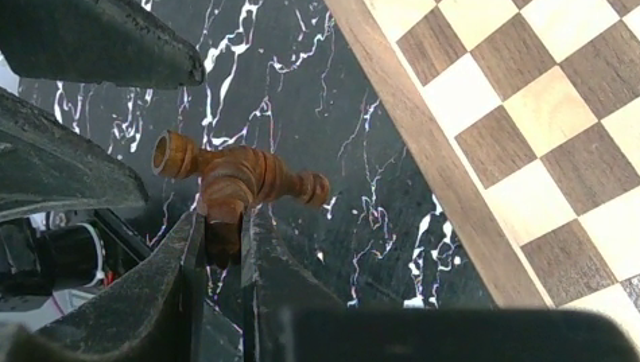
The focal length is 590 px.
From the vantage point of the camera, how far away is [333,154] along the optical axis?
0.383 meters

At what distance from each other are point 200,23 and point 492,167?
27.4cm

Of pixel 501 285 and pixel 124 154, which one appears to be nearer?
pixel 501 285

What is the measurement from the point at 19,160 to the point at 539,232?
0.225 meters

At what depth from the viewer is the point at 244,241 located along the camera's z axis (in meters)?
0.121

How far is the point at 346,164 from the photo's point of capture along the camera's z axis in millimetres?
378

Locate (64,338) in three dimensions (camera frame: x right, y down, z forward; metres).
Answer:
(-0.030, 0.018, 0.065)

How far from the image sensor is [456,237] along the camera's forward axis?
33.4 cm

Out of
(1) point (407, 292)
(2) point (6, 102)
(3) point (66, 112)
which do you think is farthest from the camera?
(3) point (66, 112)

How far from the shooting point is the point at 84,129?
593 mm

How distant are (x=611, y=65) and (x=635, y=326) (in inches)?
4.28

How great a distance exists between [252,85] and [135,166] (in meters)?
0.174

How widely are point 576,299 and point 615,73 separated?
0.099 metres

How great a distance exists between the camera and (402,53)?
0.317 m

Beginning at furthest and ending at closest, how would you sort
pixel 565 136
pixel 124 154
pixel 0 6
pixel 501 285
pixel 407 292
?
pixel 124 154 > pixel 407 292 > pixel 501 285 > pixel 565 136 > pixel 0 6

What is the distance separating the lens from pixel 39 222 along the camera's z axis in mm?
622

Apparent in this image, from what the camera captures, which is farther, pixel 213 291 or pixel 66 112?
pixel 66 112

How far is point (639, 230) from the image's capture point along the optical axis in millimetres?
254

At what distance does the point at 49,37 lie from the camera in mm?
178

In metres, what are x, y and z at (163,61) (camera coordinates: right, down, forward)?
(-0.049, -0.037, 0.176)

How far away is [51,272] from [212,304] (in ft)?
1.488

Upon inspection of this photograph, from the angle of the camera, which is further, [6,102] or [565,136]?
[565,136]

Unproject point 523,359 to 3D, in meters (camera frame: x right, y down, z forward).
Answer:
(0.011, 0.010, 0.034)
